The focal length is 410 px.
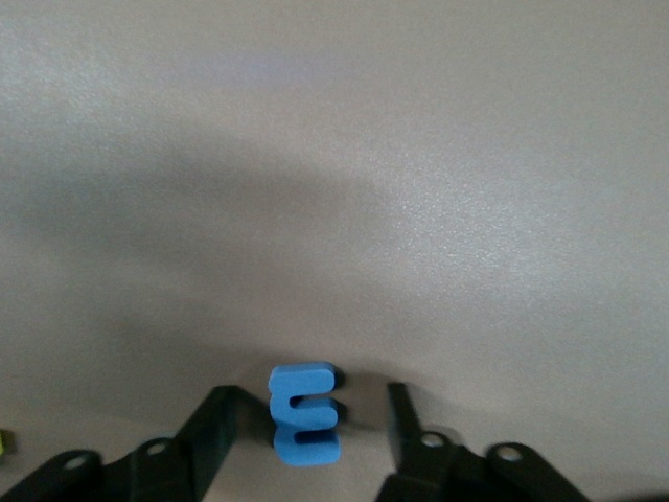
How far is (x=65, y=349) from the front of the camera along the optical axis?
0.476ft

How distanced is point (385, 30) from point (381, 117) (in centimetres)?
3.0

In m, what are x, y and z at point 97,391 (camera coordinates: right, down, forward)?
(-0.088, 0.051, 0.147)

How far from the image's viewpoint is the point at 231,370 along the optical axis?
0.491 feet

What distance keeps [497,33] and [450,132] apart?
0.04 meters

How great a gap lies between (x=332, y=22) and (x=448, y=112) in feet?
0.17

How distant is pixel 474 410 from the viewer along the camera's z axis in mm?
156

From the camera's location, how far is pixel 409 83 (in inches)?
5.64

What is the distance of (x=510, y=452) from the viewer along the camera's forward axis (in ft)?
0.34

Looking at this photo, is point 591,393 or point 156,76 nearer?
point 156,76

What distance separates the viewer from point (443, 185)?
14.7cm

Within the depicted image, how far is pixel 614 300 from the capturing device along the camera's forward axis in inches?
6.12

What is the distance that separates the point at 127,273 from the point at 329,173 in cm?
8.1

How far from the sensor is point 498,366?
0.509 feet

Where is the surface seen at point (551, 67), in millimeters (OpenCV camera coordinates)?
(78, -67, 145)

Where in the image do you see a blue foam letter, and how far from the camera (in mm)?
(303,413), 148 mm
